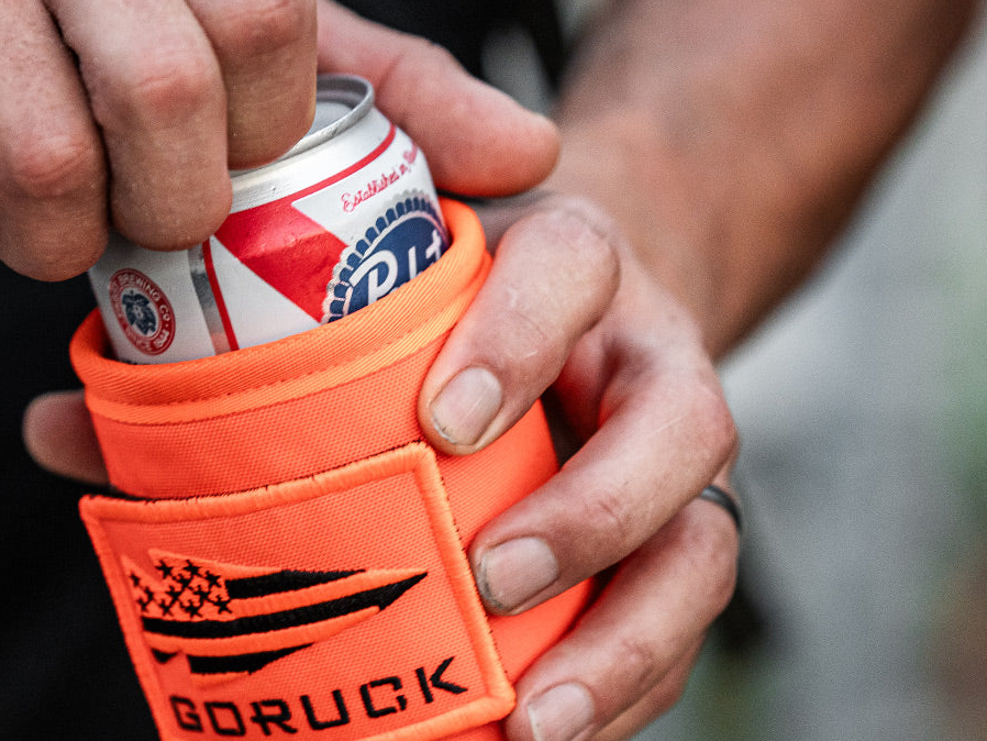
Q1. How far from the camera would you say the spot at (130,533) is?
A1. Depth: 0.36 meters.

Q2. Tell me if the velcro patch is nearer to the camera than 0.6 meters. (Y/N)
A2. Y

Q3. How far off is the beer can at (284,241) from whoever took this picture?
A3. 0.34 meters from the camera.

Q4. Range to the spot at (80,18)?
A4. The camera is 0.30 meters from the spot at (80,18).

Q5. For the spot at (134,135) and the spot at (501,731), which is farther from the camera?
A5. The spot at (501,731) is farther.

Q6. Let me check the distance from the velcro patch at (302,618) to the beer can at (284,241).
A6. ~0.07 meters

